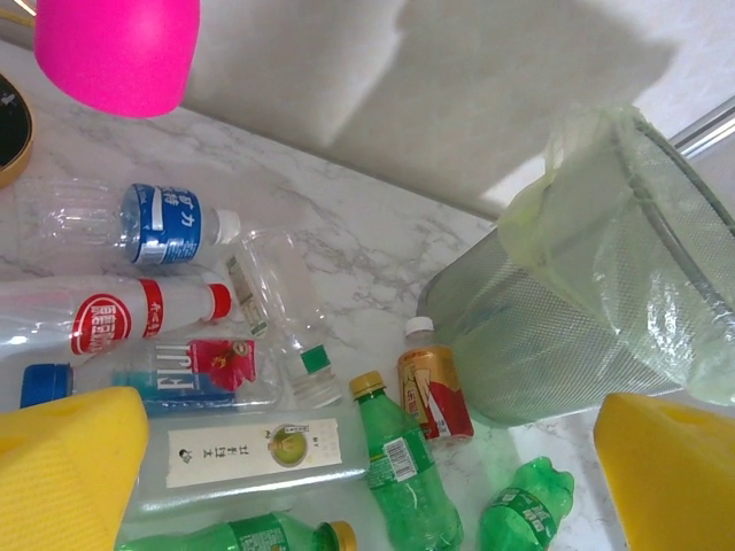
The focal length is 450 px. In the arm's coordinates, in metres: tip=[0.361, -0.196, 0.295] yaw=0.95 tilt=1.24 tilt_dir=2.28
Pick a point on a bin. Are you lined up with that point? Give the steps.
Bin: at (540, 333)
Going straight down, the gripper lands at: (112, 538)
Gap right in the picture ≈ 0.272 m
Gap up in the picture ≈ 0.168 m
Picture right, in the arm's axes = (cos(yaw), sin(yaw)) = (cos(0.95), sin(0.95)) = (0.582, 0.813)
Picture up, in the arm's axes = (-sin(yaw), cos(yaw)) = (-0.813, 0.582)
Move = gap right · picture right + gap up · picture up = 0.272 · (0.582, 0.813) + 0.168 · (-0.813, 0.582) = (0.022, 0.319) m
New position = tip + move = (0.361, -0.196) + (0.022, 0.319) = (0.383, 0.123) m
Distance to move = √(0.022² + 0.319²) = 0.320 m
Lined up (within 0.02 m)? 0.320 ≥ 0.02, so no
